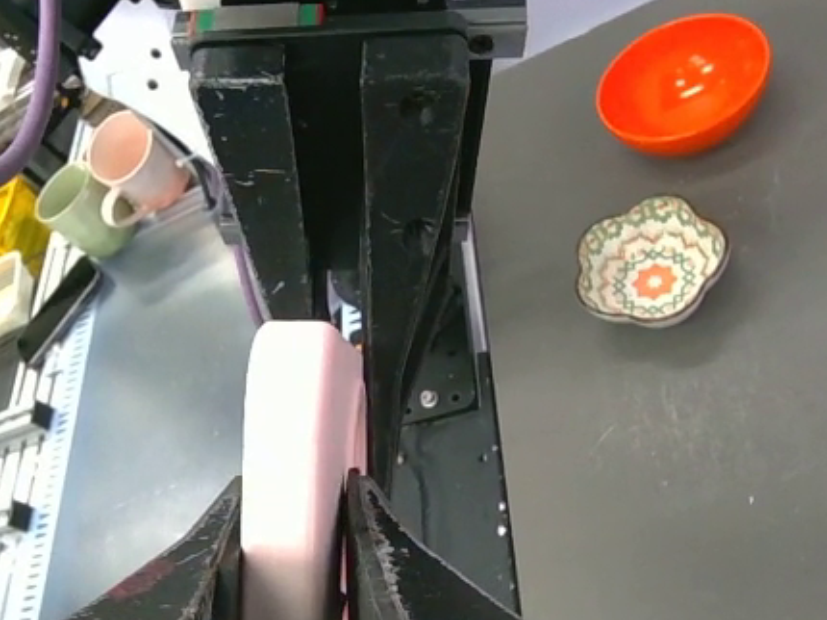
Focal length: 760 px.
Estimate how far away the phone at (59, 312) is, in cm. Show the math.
Actual span ≈ 14.4 cm
Opposite edges: (24, 359), (95, 266)
Span in the image = √((95 - 24)² + (359 - 266)²) = 117 px
Depth = focal length × actual span / span in the image = 760 × 14.4 / 117 = 93.5 cm
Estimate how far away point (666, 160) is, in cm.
57.2
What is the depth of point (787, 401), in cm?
45.2
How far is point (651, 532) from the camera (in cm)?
46.3
